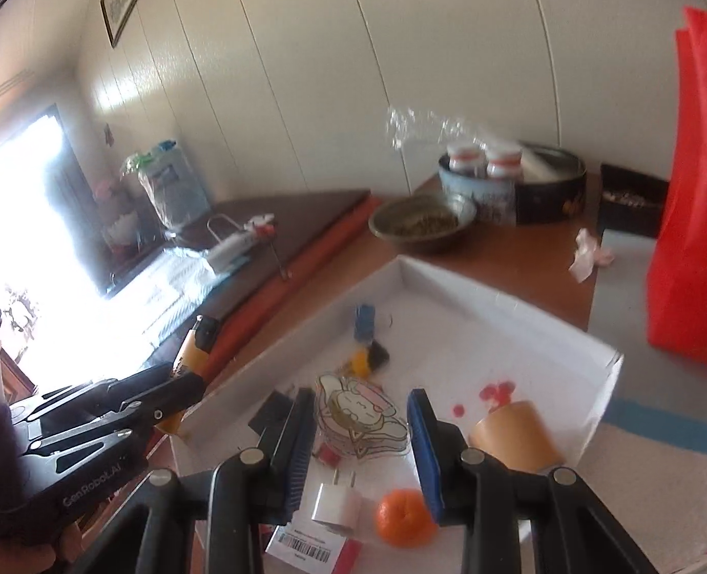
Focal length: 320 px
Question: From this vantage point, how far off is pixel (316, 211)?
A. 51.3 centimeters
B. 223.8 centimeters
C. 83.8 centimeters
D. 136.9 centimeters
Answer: C

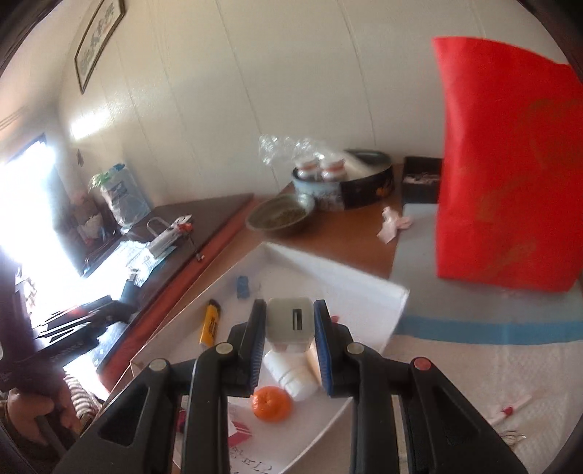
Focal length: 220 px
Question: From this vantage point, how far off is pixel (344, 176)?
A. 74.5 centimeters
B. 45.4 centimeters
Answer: B

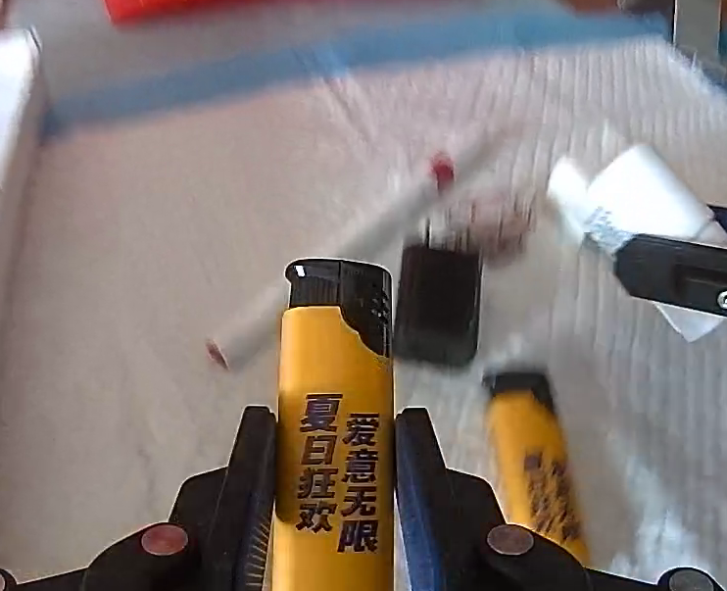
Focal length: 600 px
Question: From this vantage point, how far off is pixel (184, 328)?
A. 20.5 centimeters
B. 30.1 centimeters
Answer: A

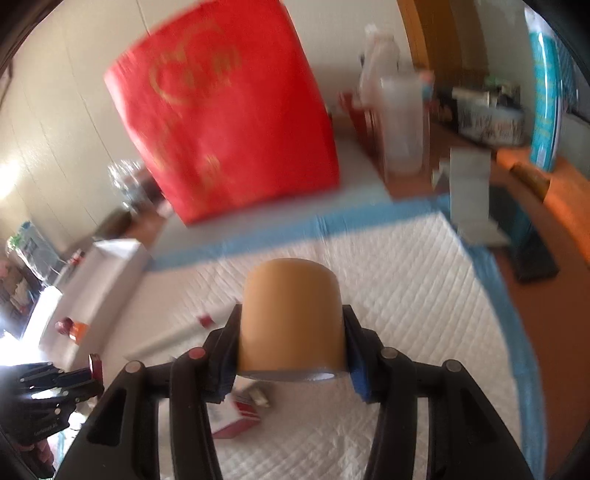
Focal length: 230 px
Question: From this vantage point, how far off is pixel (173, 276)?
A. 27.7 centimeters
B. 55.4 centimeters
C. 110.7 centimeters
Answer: A

